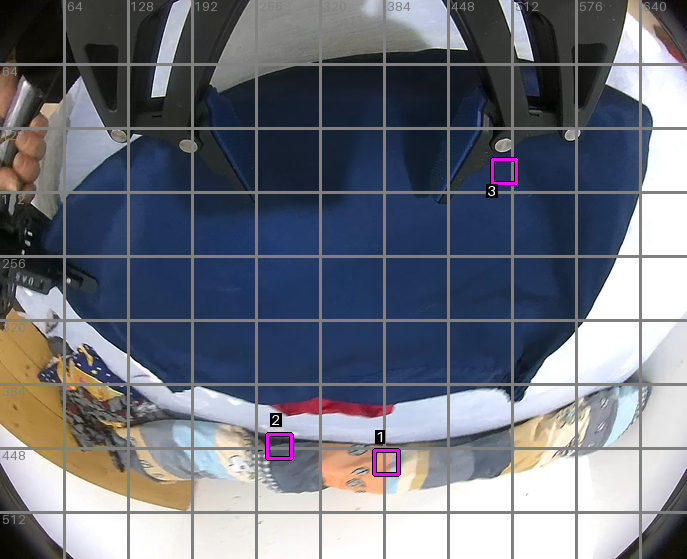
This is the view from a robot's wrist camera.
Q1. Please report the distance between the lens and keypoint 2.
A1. The distance from the camera to keypoint 2 is 0.532 meters.

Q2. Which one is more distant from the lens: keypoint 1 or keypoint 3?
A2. From the camera's viewpoint, the farther of keypoint 1 and keypoint 3 is keypoint 1.

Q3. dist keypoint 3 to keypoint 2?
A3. The distance from keypoint 3 to keypoint 2 is 0.680 meters.

